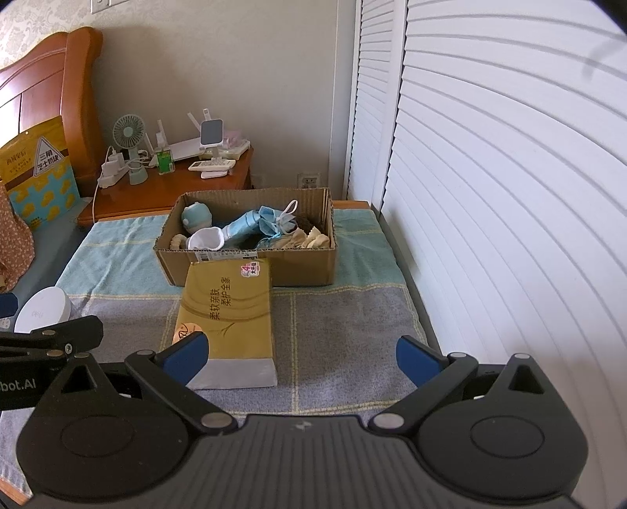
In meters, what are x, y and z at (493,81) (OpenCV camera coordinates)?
(0.162, -0.159, 0.170)

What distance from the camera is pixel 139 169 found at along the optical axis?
0.733 meters

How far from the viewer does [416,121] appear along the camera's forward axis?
13.38 inches

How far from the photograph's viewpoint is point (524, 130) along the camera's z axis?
0.152 m

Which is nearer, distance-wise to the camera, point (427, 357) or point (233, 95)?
point (427, 357)

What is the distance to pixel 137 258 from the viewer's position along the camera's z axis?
416mm

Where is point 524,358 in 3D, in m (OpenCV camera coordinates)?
(0.074, 0.030, 0.073)

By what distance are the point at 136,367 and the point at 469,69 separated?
1.078 feet

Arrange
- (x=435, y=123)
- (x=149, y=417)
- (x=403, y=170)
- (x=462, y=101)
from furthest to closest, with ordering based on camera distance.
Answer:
(x=403, y=170)
(x=435, y=123)
(x=462, y=101)
(x=149, y=417)

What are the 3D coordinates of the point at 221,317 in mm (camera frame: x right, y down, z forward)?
(-75, 45, 262)

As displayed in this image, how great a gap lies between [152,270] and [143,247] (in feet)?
0.226

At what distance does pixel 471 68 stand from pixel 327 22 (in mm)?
746

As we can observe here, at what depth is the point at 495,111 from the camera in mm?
181

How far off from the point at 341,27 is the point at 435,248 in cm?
79.3

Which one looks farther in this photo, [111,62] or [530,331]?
[111,62]

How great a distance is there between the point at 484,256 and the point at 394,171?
0.266 m

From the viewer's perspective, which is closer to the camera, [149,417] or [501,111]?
[149,417]

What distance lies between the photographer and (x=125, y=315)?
0.332 meters

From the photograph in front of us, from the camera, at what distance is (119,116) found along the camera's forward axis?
2.583 ft

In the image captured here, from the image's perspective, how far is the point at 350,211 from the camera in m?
0.498

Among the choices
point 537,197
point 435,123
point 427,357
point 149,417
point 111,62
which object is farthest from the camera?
point 111,62

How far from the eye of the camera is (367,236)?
17.63 inches

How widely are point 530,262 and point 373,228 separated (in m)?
0.310
